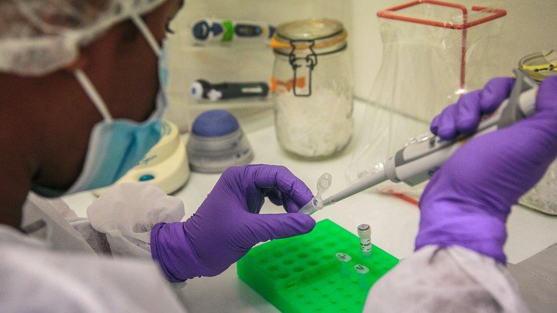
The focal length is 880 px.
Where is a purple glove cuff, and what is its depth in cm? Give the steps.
Position in the image: (464, 230)
Endpoints: (420, 223), (505, 236)
Span in pixels = √((505 − 420)² + (236 − 223)²) = 86 px
Physical span ≈ 7.5 cm
Distance from the camera = focal length × physical span / span in pixels = 880 × 7.5 / 86 = 76.7 cm
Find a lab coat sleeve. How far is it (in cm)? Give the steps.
Position in the image: (446, 284)
Endpoints: (373, 285), (515, 283)
Span in pixels = √((515 − 373)² + (285 − 283)²) = 142 px
Physical span ≈ 12.1 cm
Distance from the camera = focal length × physical span / span in pixels = 880 × 12.1 / 142 = 75.0 cm
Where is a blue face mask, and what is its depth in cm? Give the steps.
Position in the image: (113, 137)
Endpoints: (84, 190), (161, 51)
Span in pixels = √((161 − 84)² + (190 − 51)²) = 159 px
Physical span ≈ 14.3 cm
Distance from the camera = focal length × physical span / span in pixels = 880 × 14.3 / 159 = 79.1 cm
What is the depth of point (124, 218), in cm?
95.6
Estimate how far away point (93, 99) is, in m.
0.746
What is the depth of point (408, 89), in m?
1.154
